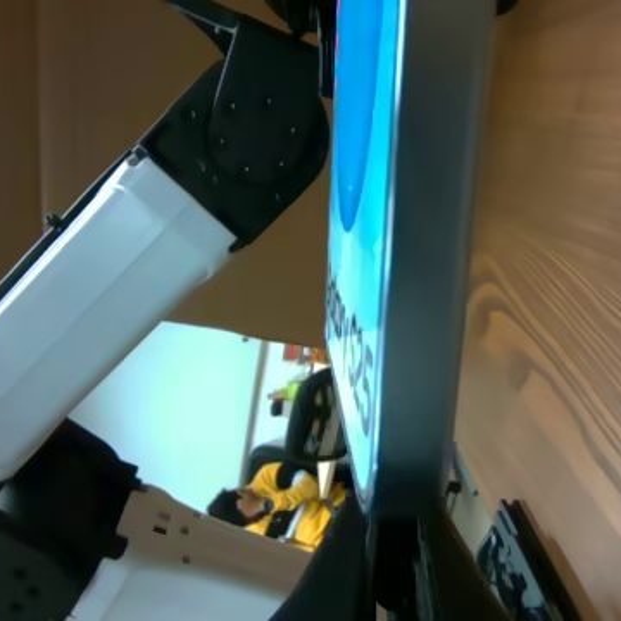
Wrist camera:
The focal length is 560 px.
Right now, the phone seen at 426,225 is 6.4 cm from the gripper tips.
